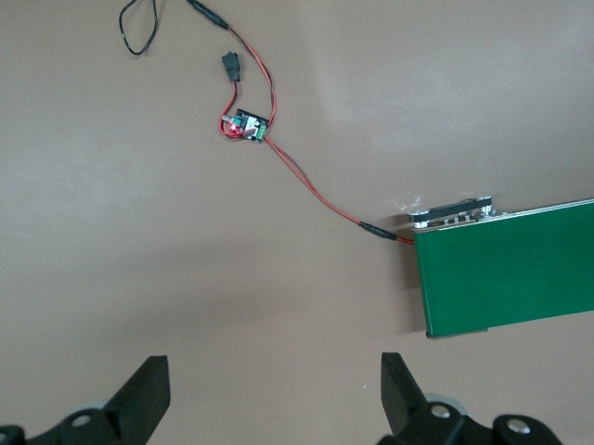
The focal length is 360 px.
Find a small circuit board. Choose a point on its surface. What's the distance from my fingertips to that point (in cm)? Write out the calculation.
Where the fingertips would meet: pixel (277, 362), depth ≈ 16.4 cm
Small circuit board: pixel (251, 124), depth ≈ 51.6 cm
Ahead = object depth - fingertip depth = 51.6 - 16.4 = 35.2 cm
Right of the fingertips ≈ -6.0 cm
Down from the fingertips ≈ -20.9 cm
Straight-line distance = √(ahead² + right² + down²) = √(35.2² + (-6.0)² + (-20.9)²) = 41.4 cm
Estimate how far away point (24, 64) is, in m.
0.52
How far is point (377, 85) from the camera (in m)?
0.51
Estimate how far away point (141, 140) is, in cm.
53.3
